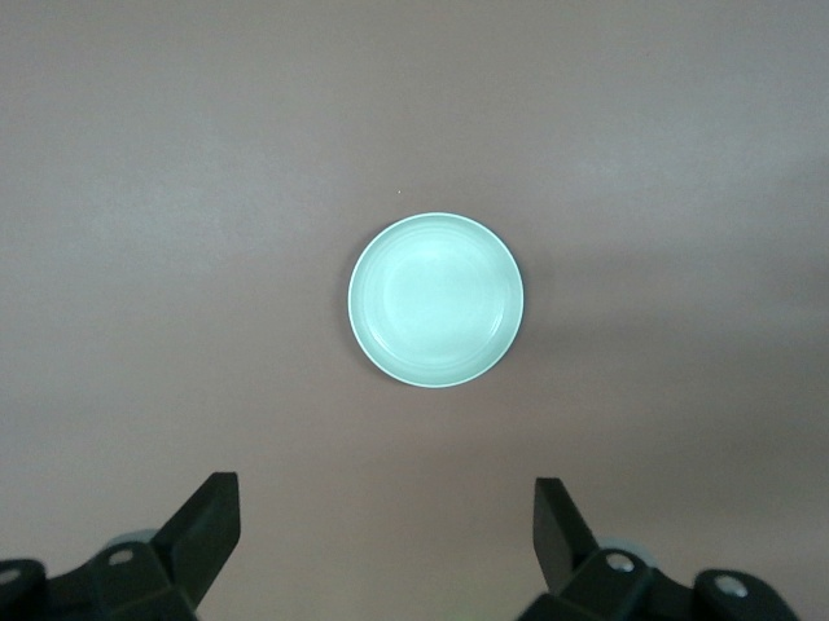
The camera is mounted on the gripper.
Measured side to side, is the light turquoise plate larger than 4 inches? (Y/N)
Y
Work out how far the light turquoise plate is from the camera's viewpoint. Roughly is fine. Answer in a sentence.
That's 21 inches.
